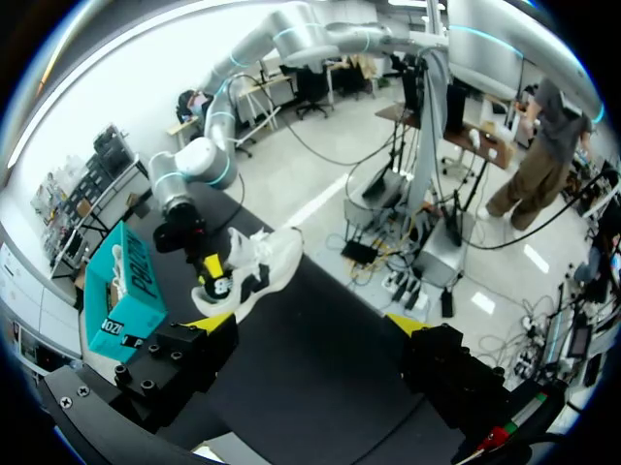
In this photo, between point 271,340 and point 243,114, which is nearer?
point 271,340

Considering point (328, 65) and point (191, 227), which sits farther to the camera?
point (328, 65)

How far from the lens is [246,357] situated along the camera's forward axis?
0.367 metres

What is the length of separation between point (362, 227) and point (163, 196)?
3.543 ft

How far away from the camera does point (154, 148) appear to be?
83.59 inches

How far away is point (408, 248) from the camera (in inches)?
43.31

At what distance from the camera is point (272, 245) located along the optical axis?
0.449m

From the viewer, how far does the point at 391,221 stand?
1222mm

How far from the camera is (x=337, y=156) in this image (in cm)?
209.9

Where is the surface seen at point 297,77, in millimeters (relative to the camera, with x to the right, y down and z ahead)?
(-197, -2327, 2287)

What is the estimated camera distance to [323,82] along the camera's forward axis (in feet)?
7.733

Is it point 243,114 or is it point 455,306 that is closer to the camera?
point 455,306

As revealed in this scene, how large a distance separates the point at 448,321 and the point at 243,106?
3790 millimetres

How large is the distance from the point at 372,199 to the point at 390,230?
0.784 ft

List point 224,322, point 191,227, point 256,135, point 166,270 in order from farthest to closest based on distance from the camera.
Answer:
point 256,135
point 166,270
point 191,227
point 224,322

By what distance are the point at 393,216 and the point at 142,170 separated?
124.52 inches

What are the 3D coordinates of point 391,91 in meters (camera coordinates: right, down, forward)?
(1.881, -3.426, 3.621)

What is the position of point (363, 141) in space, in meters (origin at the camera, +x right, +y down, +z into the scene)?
(0.633, -1.162, 2.234)

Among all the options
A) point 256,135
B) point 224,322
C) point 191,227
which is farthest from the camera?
point 256,135

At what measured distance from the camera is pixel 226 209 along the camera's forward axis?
66.0cm

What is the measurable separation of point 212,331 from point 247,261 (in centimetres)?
32.6

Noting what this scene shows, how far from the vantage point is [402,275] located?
3.402 feet

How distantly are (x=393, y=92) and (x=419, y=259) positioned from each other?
14.749ft
